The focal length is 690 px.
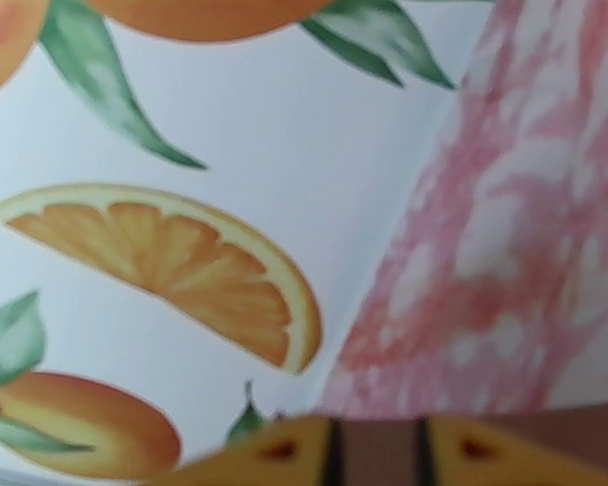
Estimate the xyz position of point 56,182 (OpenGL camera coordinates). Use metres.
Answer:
(-0.212, 0.044, -0.554)

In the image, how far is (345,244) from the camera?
0.622 meters

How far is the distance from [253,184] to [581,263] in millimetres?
310

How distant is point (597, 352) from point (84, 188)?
0.427 meters

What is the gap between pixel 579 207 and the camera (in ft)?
1.070

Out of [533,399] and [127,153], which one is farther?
[127,153]

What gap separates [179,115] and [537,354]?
31.9 centimetres

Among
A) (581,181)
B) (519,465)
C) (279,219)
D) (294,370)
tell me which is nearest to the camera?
(519,465)

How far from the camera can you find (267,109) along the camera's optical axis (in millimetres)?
517

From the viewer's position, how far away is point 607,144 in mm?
307

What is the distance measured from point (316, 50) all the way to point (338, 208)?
15.4 centimetres

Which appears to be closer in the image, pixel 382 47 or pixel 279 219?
pixel 382 47

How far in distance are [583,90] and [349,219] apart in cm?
29.7

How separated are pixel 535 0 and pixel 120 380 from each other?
0.596m

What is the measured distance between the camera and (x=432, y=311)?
48.5 cm

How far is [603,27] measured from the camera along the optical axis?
0.314 meters

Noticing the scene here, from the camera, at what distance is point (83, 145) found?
1.740 feet

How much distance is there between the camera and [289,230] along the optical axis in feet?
1.985

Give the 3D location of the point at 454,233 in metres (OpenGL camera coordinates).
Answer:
(0.103, 0.005, -0.463)

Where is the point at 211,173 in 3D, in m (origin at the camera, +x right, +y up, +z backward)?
(-0.076, 0.056, -0.557)

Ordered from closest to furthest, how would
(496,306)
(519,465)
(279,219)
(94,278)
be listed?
1. (519,465)
2. (496,306)
3. (279,219)
4. (94,278)

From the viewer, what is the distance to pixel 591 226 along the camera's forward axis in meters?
0.317

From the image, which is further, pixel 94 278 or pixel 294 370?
pixel 294 370
